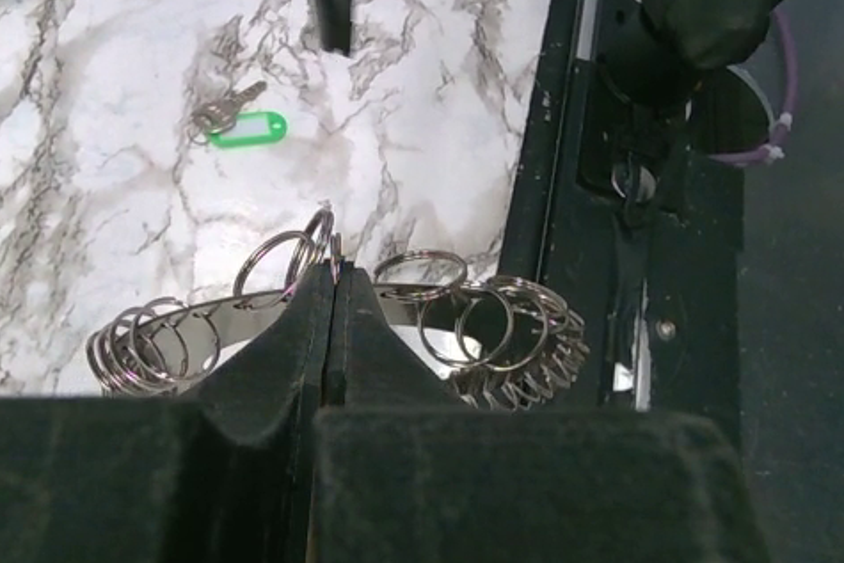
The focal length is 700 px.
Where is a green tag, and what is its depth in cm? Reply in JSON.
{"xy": [254, 128], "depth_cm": 43.0}
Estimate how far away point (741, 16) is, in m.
0.100
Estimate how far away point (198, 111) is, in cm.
42.9
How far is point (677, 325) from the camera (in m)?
0.411
